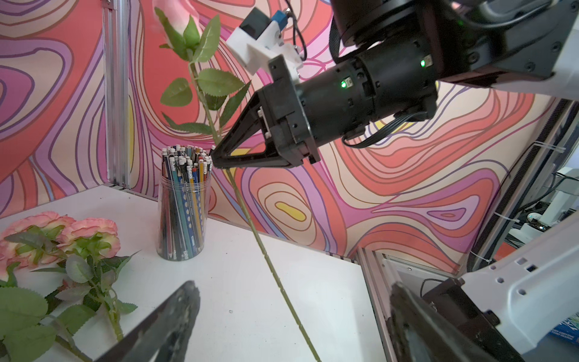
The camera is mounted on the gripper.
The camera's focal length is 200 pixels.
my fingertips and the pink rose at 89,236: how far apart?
The pink rose at 89,236 is 379 mm away.
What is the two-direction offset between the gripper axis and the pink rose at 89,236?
Move the gripper 310 mm to the left and 128 mm down.
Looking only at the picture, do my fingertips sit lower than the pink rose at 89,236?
Yes.
